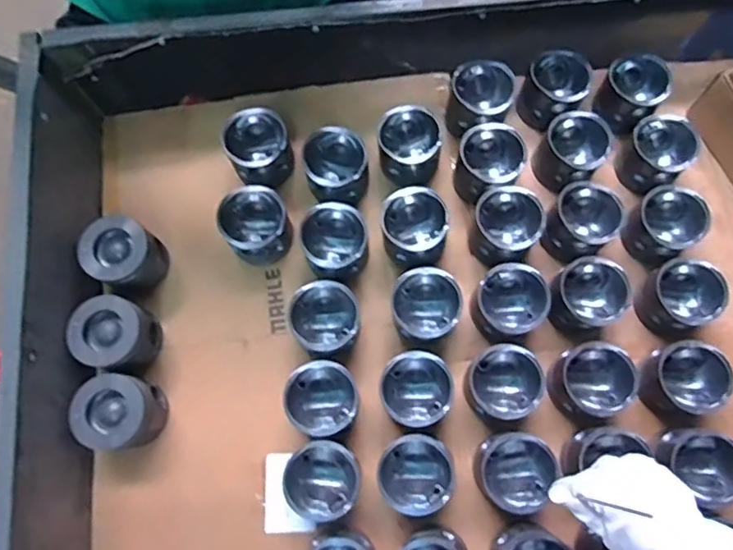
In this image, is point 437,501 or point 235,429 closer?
point 437,501

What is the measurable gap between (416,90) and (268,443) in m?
0.531

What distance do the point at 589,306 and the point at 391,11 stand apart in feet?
1.443

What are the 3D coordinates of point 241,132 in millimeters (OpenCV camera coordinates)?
(-169, -194, 785)

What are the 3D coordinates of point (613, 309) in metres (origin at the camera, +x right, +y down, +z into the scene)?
(0.299, 0.041, 0.680)

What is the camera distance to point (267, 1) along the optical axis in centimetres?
77.6

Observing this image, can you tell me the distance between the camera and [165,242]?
78.7cm

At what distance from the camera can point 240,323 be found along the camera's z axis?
0.755m

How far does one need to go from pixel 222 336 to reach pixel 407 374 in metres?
0.248

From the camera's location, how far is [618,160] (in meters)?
0.788

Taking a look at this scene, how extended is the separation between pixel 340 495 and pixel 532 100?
573mm

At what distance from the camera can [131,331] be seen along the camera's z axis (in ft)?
2.299

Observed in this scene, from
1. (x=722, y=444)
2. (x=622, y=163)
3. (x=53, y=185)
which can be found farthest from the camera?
(x=622, y=163)

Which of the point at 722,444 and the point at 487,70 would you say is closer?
the point at 722,444

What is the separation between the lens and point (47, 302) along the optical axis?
2.174 feet

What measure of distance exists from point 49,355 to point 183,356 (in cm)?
15.2

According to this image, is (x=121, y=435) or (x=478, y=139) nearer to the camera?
(x=121, y=435)

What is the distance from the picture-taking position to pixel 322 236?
0.756m

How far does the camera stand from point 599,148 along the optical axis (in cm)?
77.2

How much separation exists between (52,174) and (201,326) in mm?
256

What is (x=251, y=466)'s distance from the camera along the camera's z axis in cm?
71.1

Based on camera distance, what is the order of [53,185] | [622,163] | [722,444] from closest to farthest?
[722,444] → [53,185] → [622,163]

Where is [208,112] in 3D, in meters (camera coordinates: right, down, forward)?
(-0.225, -0.232, 0.829)
